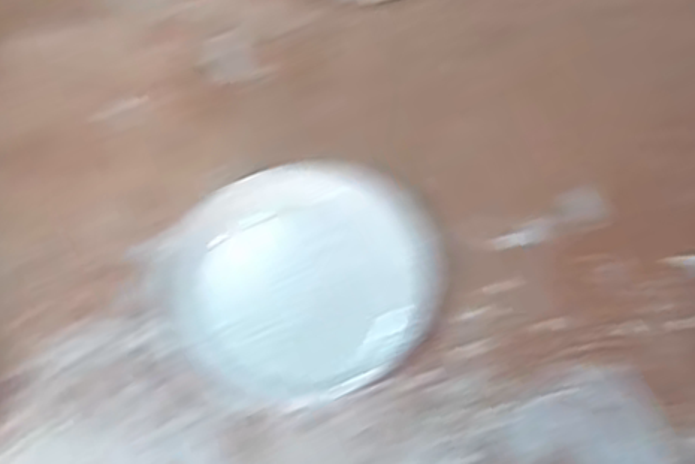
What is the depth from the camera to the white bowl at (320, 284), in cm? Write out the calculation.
Opposite edges: (161, 284), (444, 284)
True size across the view ≈ 19.1 cm
Size in pixels = 444 - 161 = 283 px
Focal length ≈ 930 px
Distance from the camera = focal length × true size / size in pixels = 930 × 19.1 / 283 = 62.8 cm
